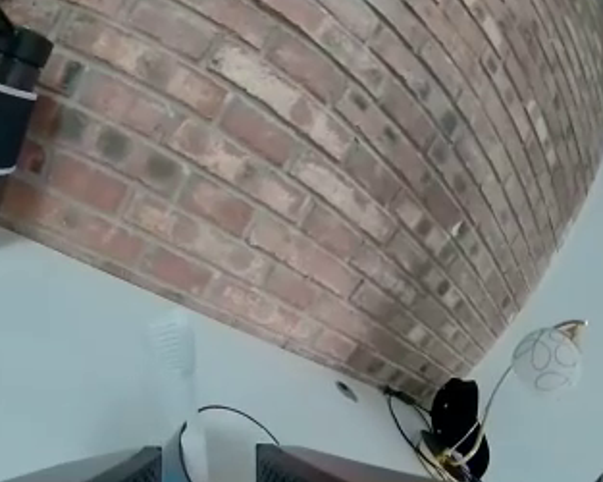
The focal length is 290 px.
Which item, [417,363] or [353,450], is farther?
[417,363]

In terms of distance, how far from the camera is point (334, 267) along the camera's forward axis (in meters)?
0.526

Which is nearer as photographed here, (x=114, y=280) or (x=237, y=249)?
(x=114, y=280)

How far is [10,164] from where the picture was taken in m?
0.213

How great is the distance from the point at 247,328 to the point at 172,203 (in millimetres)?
252

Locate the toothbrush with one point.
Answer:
[172, 371]

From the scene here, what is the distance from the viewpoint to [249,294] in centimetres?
47.3

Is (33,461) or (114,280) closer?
(33,461)

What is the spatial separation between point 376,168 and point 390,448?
0.488 metres

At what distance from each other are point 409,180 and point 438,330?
16.05 inches

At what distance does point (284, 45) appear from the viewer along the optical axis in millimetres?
384

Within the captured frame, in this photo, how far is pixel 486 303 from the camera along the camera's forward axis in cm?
78.1

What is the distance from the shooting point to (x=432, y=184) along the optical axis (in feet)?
1.837

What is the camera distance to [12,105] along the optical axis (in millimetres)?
189

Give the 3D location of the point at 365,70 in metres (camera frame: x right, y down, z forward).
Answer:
(0.103, -0.255, 0.442)

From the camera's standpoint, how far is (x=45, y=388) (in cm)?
15.4

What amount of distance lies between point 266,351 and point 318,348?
0.448ft

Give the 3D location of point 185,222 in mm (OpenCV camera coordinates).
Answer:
(-160, -31, 395)
